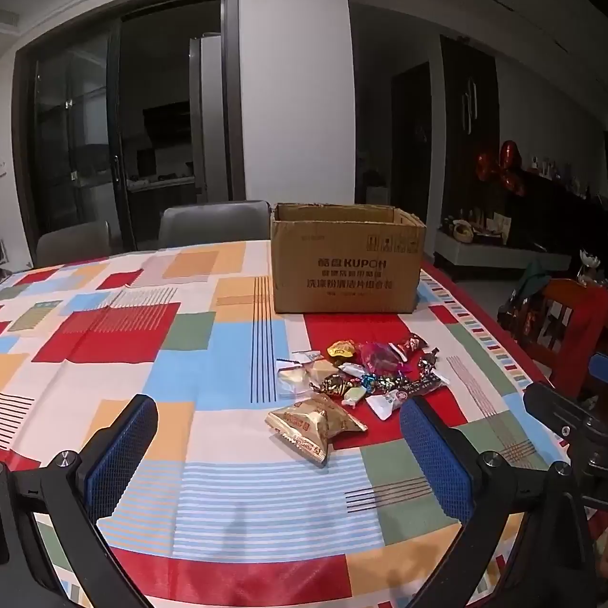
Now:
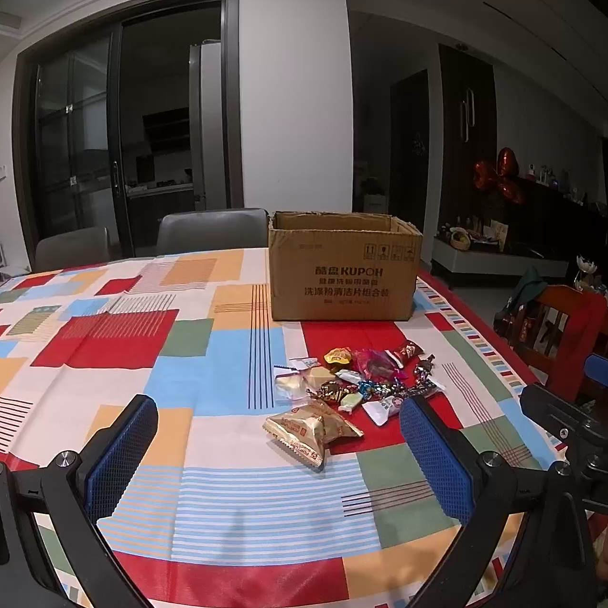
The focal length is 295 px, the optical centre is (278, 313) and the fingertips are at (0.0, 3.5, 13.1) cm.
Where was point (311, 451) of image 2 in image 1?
[314, 446]
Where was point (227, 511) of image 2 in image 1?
[229, 507]
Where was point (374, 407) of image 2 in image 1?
[377, 401]
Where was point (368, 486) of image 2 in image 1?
[371, 481]
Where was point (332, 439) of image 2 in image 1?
[335, 434]
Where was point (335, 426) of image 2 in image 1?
[338, 420]
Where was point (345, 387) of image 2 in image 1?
[348, 380]
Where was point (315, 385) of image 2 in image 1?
[318, 378]
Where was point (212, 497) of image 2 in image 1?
[214, 493]
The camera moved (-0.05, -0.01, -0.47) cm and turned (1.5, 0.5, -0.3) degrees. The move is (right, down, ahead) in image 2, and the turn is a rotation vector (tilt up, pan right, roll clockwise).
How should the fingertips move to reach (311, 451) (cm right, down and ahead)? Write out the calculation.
In image 1: (314, 446)
Lens distortion: small
With the camera's turn undone = (314, 446) rotated by (-1.5, -0.5, 0.3) degrees = (311, 455)
Parallax in y = 455 - 451 = 4 px, too small to triangulate
Estimated depth ≈ 23.8 cm
Right of the camera ≈ 2.9 cm
Down from the camera ≈ 12.1 cm
Offset = (right, down, depth) - fingertips = (2.9, 12.1, 23.8) - (0.0, 3.5, 13.1) = (2.9, 8.6, 10.7) cm
Would closing now pinch that exact spot? no
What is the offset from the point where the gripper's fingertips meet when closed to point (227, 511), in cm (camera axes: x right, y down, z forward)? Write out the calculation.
In image 1: (229, 507)
Lens distortion: too large to triangulate
Estimated depth ≈ 20.6 cm
Right of the camera ≈ -4.3 cm
Down from the camera ≈ 16.8 cm
Offset = (right, down, depth) - fingertips = (-4.3, 16.8, 20.6) - (0.0, 3.5, 13.1) = (-4.3, 13.3, 7.5) cm
Would closing now pinch that exact spot? no
